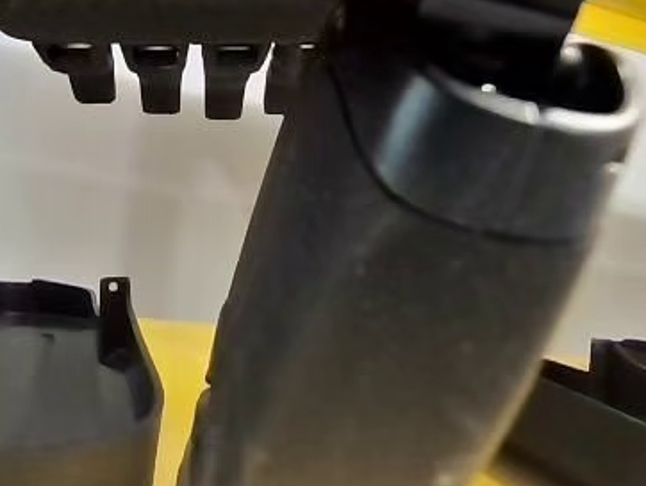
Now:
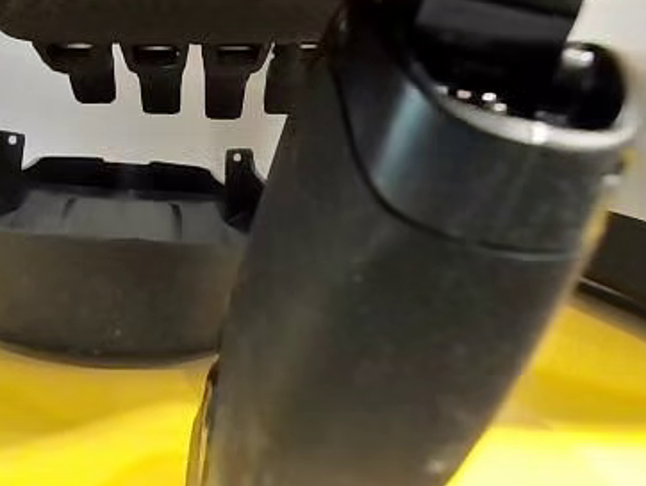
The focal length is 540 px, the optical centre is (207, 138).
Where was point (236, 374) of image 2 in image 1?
on the gripper
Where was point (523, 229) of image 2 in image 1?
on the gripper
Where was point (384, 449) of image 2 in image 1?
on the gripper
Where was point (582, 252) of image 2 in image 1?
on the gripper
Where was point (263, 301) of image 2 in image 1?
on the gripper
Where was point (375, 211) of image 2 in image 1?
on the gripper
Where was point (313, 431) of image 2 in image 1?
on the gripper
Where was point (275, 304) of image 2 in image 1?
on the gripper
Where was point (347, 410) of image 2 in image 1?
on the gripper
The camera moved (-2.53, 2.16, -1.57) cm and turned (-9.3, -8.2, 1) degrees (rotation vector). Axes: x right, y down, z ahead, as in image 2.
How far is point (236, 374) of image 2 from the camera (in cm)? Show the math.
Same point in image 1: it moves with the camera, so can't triangulate
Depth ≈ 7.2 cm
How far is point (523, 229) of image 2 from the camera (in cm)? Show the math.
Same point in image 1: it moves with the camera, so can't triangulate
Depth ≈ 5.0 cm
